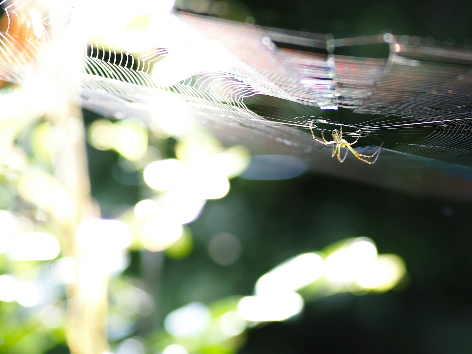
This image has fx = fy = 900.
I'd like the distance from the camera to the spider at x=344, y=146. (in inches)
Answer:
10.1 inches
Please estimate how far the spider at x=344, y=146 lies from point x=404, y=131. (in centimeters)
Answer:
2.3 centimeters
